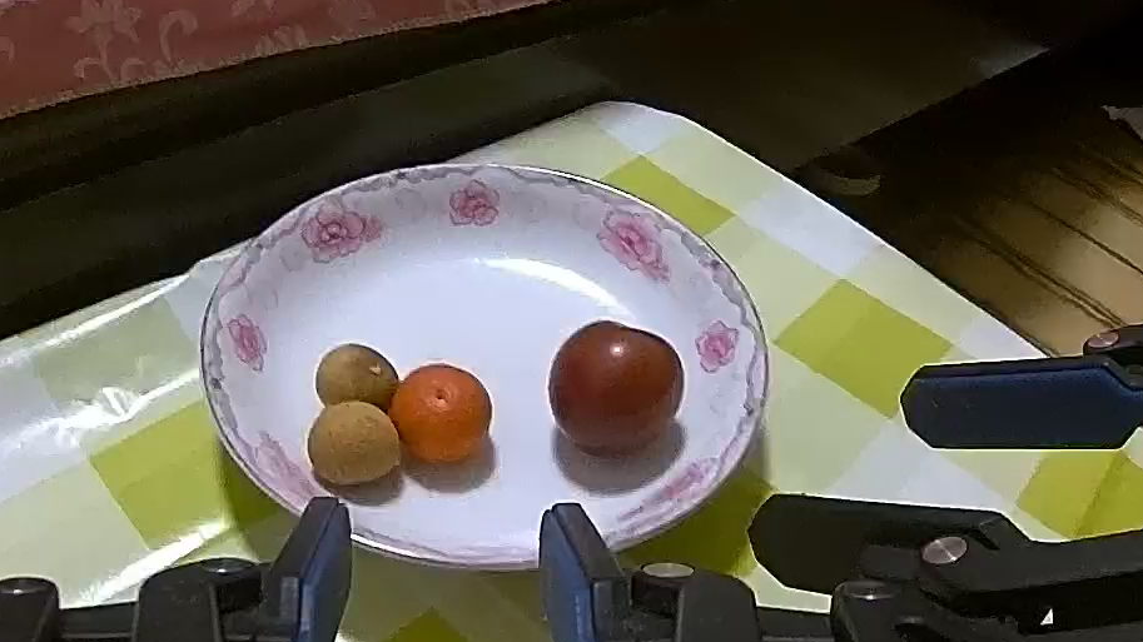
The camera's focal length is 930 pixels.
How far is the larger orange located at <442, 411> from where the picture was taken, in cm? About 27.5cm
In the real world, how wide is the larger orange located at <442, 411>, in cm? About 3.0cm
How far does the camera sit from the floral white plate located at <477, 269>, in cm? About 35.3cm
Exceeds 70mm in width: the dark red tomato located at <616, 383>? No
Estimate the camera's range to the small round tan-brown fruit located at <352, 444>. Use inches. About 10.5in
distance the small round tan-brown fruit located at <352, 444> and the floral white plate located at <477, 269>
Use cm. About 10.9cm
